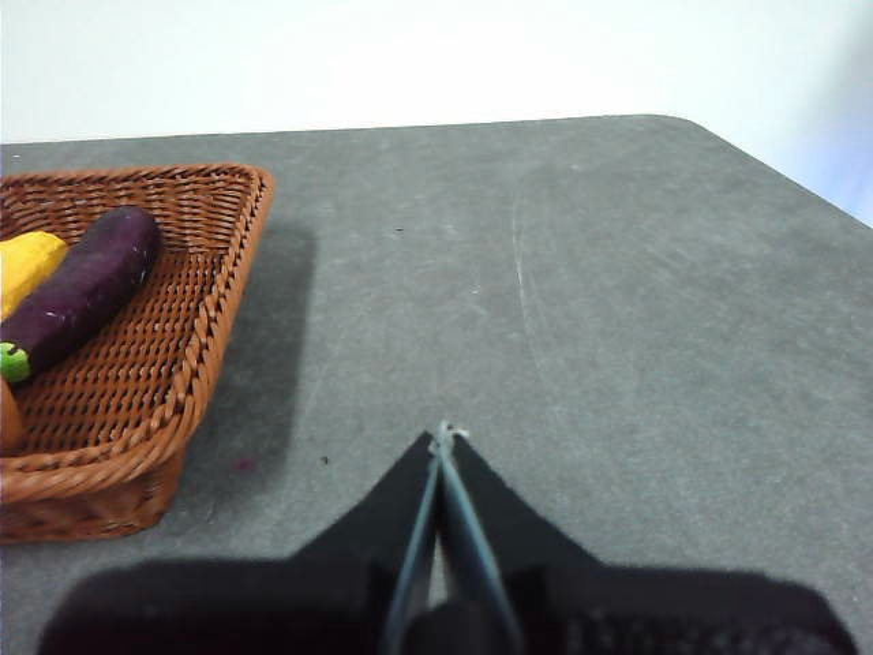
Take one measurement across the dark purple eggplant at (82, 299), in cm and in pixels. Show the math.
Actual size: about 3.7 cm
Edge pixels: (54, 274), (106, 322)
Size in pixels = sqrt((106 - 54)^2 + (322 - 274)^2) = 71 px
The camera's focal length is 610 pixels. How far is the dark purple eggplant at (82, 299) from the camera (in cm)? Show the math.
Depth = focal length * actual size / size in pixels = 610 * 3.7 / 71 = 31.8 cm
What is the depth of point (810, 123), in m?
0.79
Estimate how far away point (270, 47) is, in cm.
64.8
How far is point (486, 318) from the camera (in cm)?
38.6
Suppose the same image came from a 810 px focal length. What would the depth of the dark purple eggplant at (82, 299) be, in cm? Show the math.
Depth = focal length * actual size / size in pixels = 810 * 3.7 / 71 = 42.2 cm
